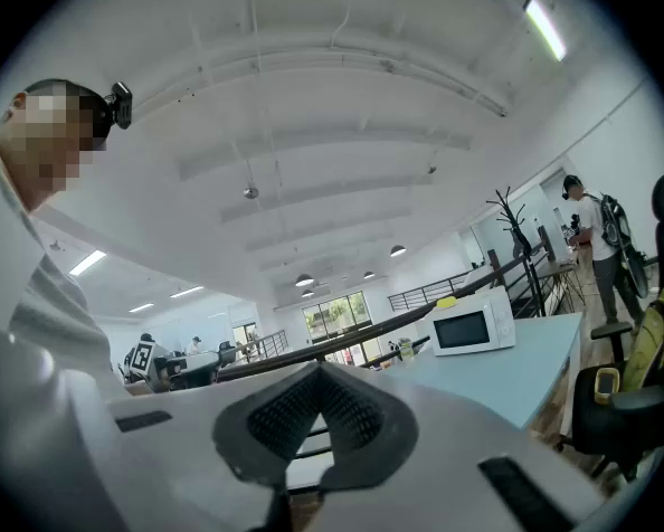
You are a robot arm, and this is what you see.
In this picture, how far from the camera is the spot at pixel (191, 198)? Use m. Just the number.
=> 2.28
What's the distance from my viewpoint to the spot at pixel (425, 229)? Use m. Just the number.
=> 5.27
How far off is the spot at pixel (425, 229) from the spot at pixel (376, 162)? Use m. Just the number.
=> 3.22
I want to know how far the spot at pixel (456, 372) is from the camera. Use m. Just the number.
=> 0.56
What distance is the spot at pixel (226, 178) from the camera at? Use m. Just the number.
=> 2.28
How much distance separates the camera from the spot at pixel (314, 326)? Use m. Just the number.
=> 7.14
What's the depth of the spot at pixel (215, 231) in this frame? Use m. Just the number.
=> 3.28
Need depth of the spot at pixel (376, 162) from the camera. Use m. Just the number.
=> 3.10
